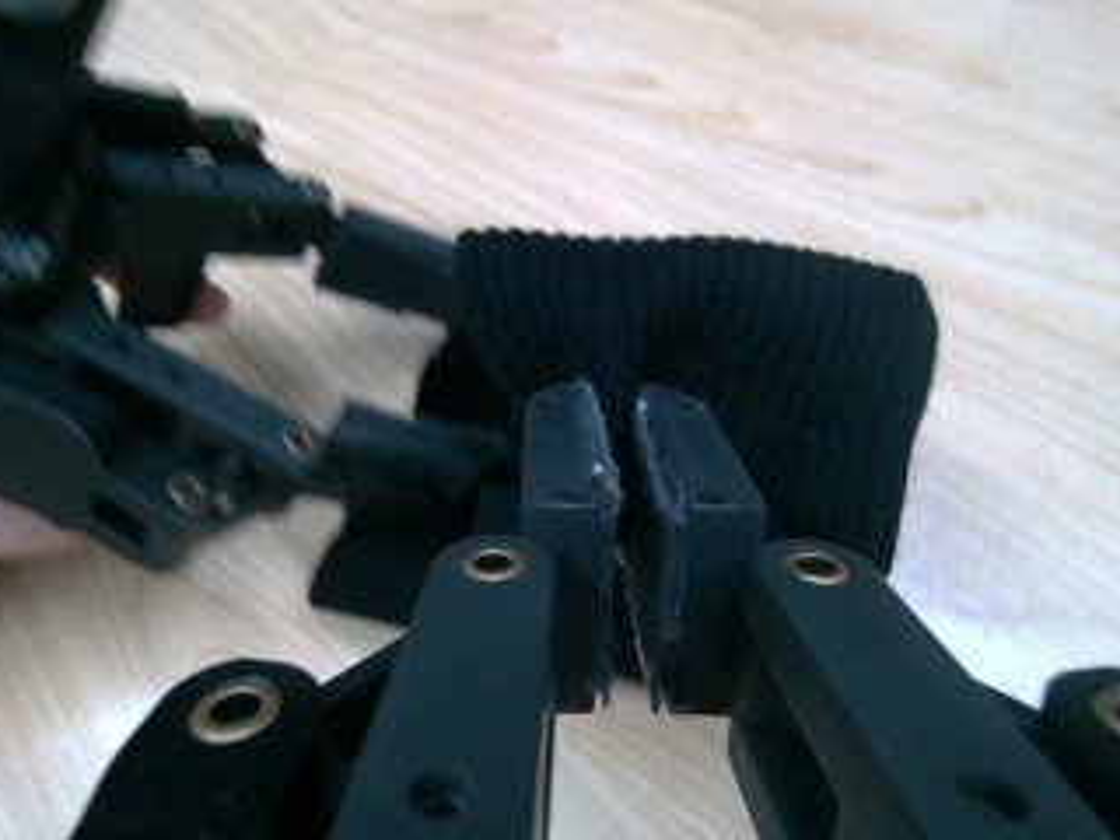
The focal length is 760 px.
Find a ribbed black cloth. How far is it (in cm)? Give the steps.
Position in the image: (782, 330)
Edges: (459, 326), (914, 424)
Size in pixels = sqrt((914 - 459)^2 + (424 - 326)^2) = 465 px
Actual size ≈ 7.6 cm
Depth = focal length * actual size / size in pixels = 760 * 7.6 / 465 = 12.4 cm
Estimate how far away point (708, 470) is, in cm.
8.2
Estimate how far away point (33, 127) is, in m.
0.122
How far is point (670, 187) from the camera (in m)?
0.237
